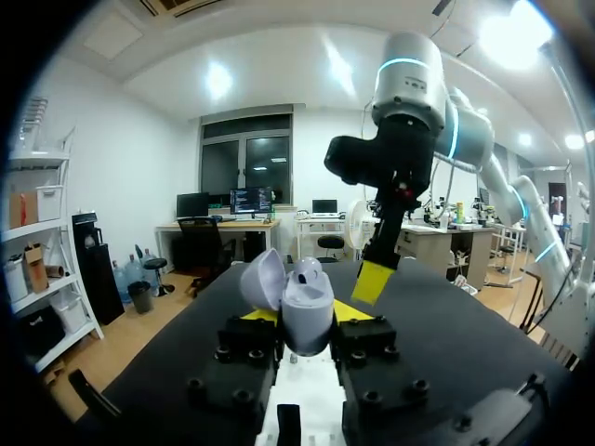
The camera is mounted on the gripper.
Depth to the spot at [214, 201], please.
A: 4.33 m
B: 6.22 m
C: 2.09 m
D: 3.01 m
D

Tell me how far into the scene the spot at [291, 358] sits, measured from the camera.
A: 0.40 m
B: 0.22 m
B

What distance separates the spot at [195, 170] from the camera?
A: 2.91 m
B: 4.18 m
C: 6.02 m
A

